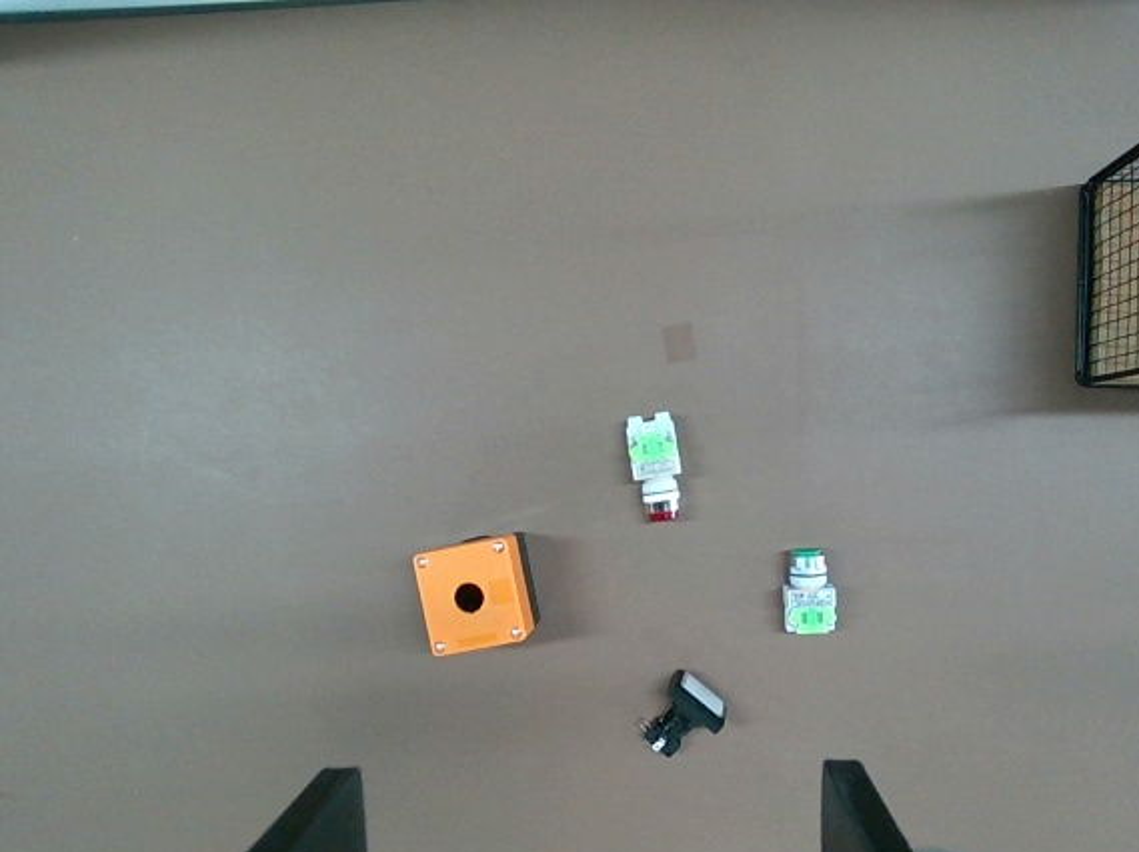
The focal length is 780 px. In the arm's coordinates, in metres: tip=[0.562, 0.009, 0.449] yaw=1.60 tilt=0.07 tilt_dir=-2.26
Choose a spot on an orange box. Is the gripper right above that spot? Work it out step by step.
Orange box: at (477, 599)
Going straight down, the gripper lands at: (663, 540)
Error right in the image ≈ -0.135 m
Error up in the image ≈ -0.035 m
Image right, in the arm's axes = (cos(yaw), sin(yaw)) = (cos(1.60), sin(1.60)) = (-0.029, 1.000)
Image up, in the arm's axes = (-sin(yaw), cos(yaw)) = (-1.000, -0.029)
Move = error right × image right + error up × image up = -0.135 × (-0.029, 1.000) + (-0.035) × (-1.000, -0.029) = (0.039, -0.134) m
Goal = tip + move = (0.562, 0.009) + (0.039, -0.134) = (0.601, -0.125) m
Distance to move = √(0.039² + (-0.134)²) = 0.140 m
Lined up (within 0.02 m)? 0.140 ≥ 0.02, so no
